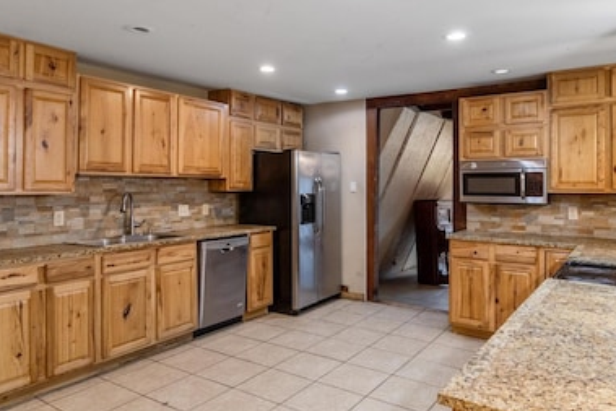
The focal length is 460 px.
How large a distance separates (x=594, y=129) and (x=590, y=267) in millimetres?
1483

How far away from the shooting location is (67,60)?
3.31 metres

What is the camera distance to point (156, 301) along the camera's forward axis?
3728 millimetres

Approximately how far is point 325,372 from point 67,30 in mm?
2851

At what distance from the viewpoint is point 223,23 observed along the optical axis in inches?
108

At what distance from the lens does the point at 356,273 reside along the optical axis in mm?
5379

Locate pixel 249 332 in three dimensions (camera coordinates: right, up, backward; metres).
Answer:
(-0.52, -1.13, -4.27)

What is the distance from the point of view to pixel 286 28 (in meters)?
2.83

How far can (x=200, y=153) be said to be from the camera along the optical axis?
4322 mm

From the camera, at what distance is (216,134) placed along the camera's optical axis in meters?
4.48

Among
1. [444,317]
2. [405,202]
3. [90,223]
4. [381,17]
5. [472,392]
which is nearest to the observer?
[472,392]

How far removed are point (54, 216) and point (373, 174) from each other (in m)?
3.15

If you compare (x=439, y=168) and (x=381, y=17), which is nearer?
(x=381, y=17)

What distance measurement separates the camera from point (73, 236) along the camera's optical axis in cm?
371

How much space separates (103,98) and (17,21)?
86cm

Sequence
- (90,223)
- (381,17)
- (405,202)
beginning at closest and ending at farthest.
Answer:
(381,17) → (90,223) → (405,202)

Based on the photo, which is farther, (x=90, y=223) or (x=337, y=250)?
(x=337, y=250)

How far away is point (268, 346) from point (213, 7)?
104 inches

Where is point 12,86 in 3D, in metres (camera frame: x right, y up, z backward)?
(-1.92, 0.78, -3.02)

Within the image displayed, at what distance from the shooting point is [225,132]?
4575mm

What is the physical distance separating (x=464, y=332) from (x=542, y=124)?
76.8 inches

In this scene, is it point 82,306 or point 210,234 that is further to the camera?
point 210,234

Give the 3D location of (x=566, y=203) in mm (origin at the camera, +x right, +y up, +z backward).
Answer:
(2351, 23, -4132)
